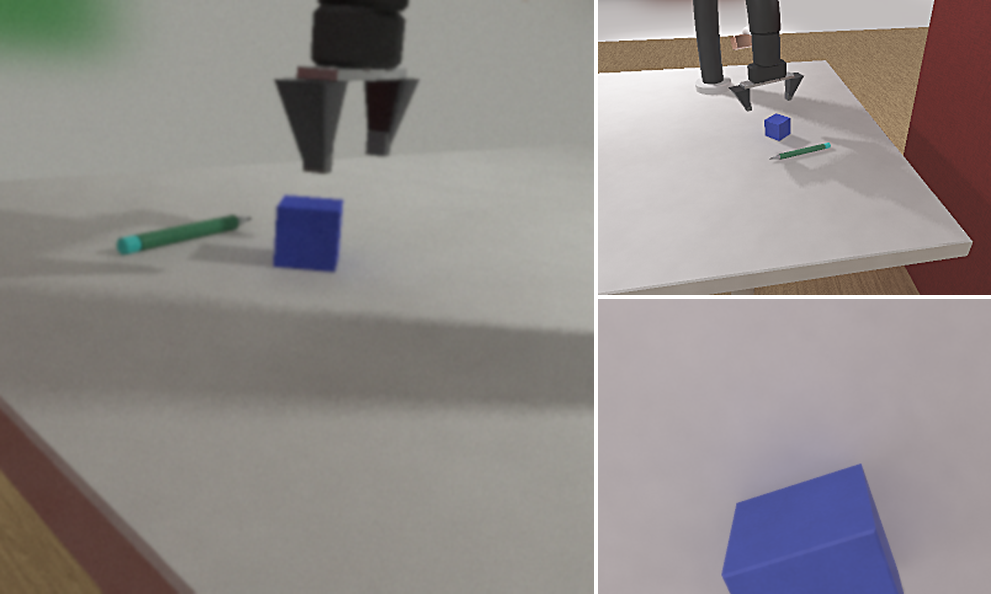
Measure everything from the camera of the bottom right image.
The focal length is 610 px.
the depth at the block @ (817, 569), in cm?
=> 13cm.
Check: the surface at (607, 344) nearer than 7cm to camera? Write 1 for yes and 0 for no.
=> 0
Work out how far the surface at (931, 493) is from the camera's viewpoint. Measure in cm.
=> 16cm.
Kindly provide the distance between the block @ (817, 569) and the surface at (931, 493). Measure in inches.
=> 2in.
